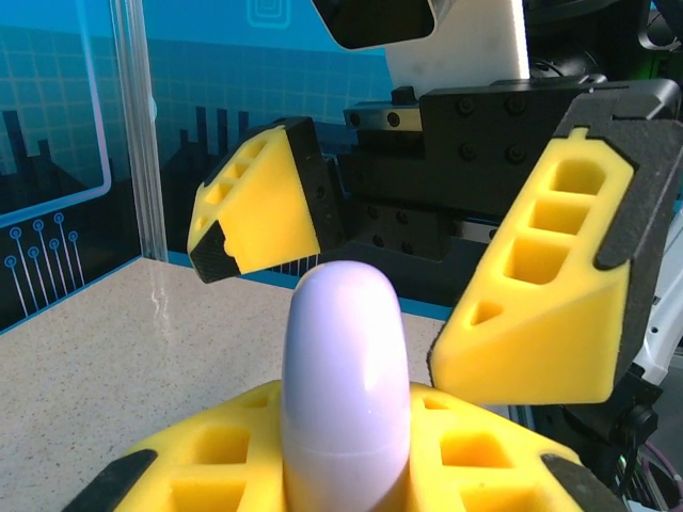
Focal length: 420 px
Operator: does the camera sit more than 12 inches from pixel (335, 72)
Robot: yes
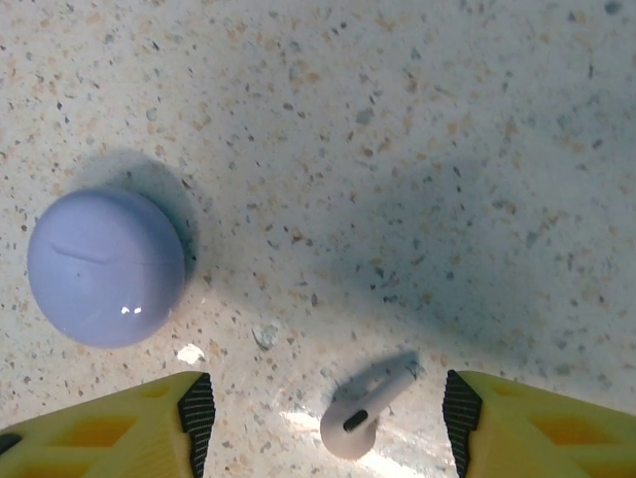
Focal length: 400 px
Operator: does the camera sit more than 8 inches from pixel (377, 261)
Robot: no
